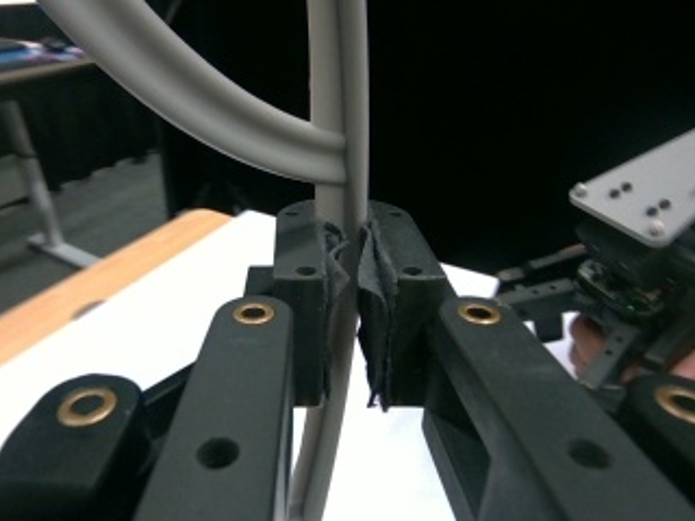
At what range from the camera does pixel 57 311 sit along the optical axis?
467 mm

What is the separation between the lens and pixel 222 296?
0.480 m

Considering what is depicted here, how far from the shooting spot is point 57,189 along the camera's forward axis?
206.4cm

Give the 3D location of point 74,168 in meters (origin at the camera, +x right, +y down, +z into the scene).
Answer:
(-1.270, -0.431, 2.090)

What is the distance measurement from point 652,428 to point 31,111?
2306mm

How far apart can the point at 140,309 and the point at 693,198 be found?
43.8 cm

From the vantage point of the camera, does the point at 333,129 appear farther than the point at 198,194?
No

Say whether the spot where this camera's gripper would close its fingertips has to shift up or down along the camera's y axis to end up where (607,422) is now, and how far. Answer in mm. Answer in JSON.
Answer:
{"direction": "down", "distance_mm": 17}

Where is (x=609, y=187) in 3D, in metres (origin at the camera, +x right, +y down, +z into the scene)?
(0.139, -0.039, 0.262)

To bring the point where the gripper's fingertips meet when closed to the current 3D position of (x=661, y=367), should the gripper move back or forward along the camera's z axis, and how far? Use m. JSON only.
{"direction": "forward", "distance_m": 0.136}

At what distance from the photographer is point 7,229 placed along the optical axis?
1866 mm

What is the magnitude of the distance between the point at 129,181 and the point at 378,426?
2289 mm

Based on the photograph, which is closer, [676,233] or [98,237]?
[676,233]

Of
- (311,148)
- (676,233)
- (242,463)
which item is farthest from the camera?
(676,233)

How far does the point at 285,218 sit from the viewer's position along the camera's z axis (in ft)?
0.353

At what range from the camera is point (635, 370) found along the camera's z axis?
256 mm

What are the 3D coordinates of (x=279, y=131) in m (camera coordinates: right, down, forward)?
(-0.013, -0.024, 0.088)

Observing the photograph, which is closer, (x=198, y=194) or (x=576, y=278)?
(x=576, y=278)

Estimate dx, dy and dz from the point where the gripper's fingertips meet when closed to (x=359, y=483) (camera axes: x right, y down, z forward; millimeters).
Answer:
(7, 147, 205)

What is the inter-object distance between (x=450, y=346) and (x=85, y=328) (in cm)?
44.0

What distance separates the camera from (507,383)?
65mm

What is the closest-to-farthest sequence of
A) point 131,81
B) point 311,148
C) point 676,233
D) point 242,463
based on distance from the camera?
point 242,463 → point 131,81 → point 311,148 → point 676,233

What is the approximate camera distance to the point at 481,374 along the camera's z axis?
6.6cm

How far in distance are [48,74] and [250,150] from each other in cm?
125.0

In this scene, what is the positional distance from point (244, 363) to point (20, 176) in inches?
74.84

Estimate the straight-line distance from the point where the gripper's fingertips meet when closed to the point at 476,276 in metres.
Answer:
0.447

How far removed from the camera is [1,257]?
66.46 inches
